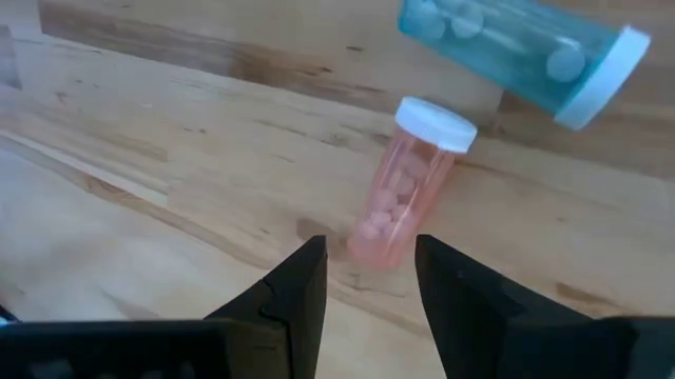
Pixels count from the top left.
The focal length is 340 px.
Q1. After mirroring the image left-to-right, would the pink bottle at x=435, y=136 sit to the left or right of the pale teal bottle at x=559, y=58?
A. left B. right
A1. B. right

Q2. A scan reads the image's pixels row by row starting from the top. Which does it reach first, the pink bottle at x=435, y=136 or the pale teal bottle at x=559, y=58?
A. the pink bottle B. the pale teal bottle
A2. B. the pale teal bottle

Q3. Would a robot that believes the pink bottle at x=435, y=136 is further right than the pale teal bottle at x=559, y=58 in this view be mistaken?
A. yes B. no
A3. A. yes

